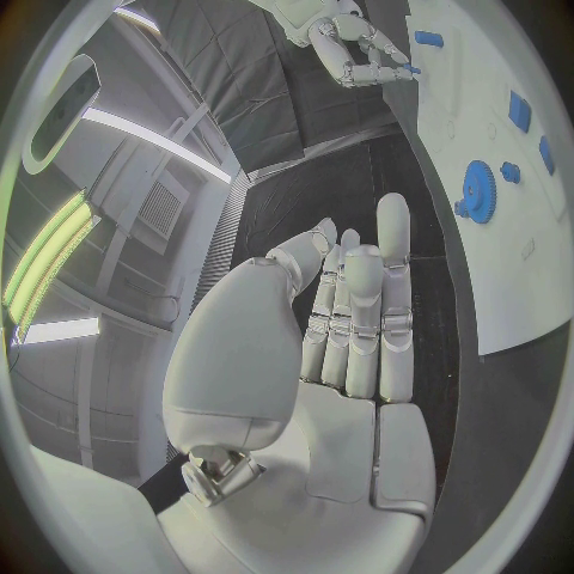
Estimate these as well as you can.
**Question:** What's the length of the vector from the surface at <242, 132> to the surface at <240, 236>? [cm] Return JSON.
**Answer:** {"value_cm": 64}

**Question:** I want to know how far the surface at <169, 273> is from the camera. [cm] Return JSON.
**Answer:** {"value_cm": 142}

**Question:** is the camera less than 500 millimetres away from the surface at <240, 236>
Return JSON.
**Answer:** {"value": false}

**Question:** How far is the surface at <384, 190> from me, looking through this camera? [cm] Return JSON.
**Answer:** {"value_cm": 71}

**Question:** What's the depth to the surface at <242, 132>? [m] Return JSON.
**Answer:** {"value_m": 0.96}

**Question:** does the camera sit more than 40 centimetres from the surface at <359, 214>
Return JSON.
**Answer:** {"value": true}

